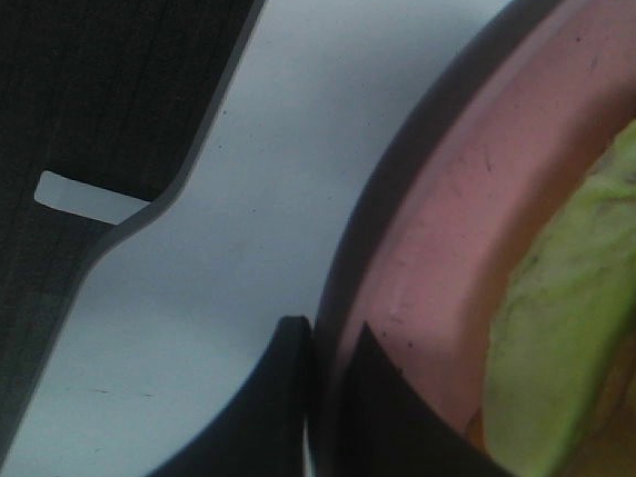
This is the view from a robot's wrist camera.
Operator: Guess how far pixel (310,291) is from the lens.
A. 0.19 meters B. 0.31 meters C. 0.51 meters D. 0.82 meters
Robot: B
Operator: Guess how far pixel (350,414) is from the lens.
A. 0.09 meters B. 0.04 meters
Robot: A
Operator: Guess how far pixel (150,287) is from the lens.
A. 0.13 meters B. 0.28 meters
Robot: B
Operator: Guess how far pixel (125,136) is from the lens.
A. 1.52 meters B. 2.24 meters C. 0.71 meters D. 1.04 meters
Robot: D
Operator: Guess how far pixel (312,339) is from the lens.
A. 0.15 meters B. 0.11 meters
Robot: B
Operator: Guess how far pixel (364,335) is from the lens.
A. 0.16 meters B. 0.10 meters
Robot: B
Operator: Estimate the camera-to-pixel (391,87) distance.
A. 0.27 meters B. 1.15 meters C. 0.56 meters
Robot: A
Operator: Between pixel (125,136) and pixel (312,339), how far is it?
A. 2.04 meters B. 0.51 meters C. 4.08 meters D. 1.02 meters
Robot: D
